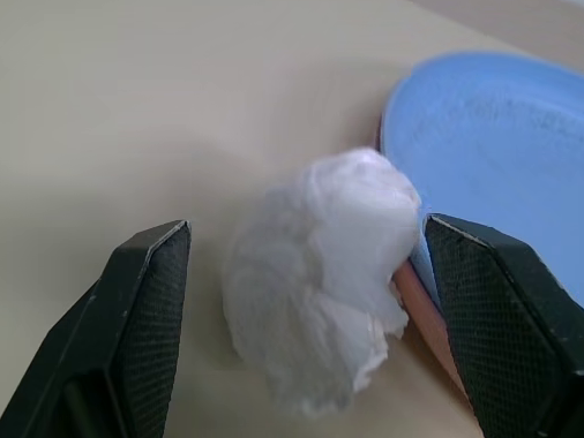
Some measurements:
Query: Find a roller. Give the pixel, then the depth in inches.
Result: I can't answer that: there isn't a roller in the photo.
Query: distance camera the tissue wad at x=323, y=266
(in inches) Tell me briefly.
Result: Roughly 3.7 in.
